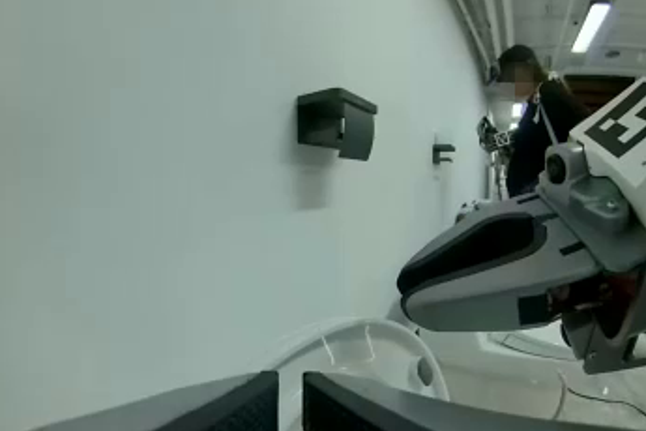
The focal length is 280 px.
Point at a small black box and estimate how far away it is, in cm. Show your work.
Location: (334, 120)
Endpoints: (331, 149), (339, 89)
Apparent size = √((339 - 331)² + (149 - 89)²) = 61 px
Actual size ≈ 11.5 cm
Depth = focal length · actual size / apparent size = 280 · 11.5 / 61 = 52.8 cm
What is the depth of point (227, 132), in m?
0.45
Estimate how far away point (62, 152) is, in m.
0.27
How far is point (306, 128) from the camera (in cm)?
55.8
